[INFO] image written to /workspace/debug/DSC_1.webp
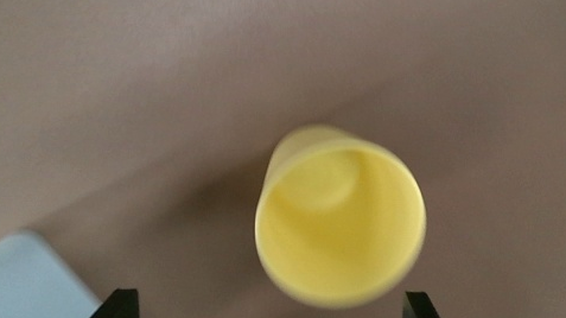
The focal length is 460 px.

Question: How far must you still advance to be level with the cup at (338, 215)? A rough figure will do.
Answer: 11 centimetres forward.

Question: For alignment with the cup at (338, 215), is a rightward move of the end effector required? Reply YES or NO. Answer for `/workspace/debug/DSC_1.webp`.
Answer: YES.

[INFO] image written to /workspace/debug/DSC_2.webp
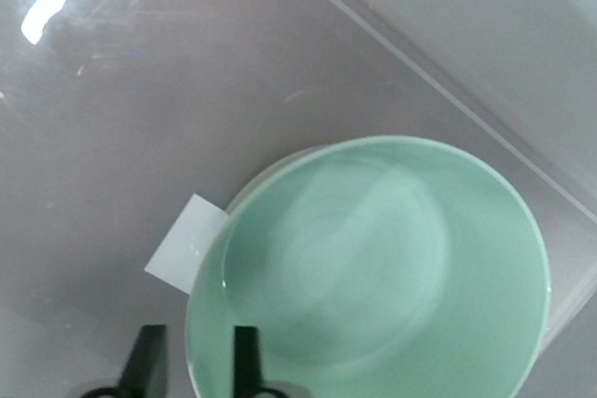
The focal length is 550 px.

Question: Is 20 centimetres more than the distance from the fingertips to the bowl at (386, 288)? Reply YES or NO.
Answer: YES.

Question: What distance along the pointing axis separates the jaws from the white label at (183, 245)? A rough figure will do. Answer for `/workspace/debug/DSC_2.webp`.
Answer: The white label at (183, 245): 4 centimetres.

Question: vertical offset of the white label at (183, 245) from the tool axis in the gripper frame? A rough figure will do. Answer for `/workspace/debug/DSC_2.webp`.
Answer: Should be 2 centimetres up.

